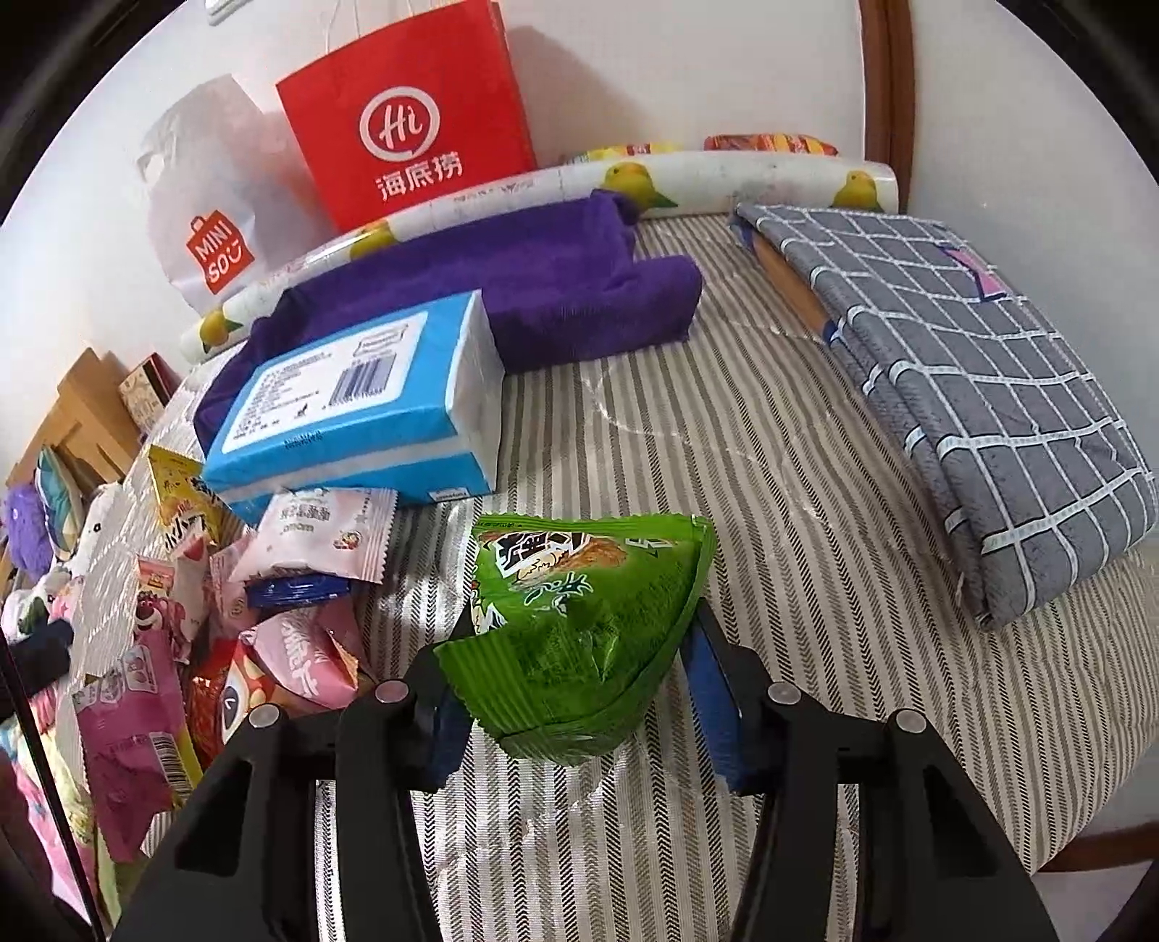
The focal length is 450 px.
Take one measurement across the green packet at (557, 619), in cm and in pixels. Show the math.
Real size ~ 4.8 cm
Endpoints: (471, 593), (673, 656)
Size in the image = sqrt((673 - 471)**2 + (656 - 593)**2) = 212 px
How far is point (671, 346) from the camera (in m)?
0.242
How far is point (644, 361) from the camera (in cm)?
23.6
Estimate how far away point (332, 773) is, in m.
0.060
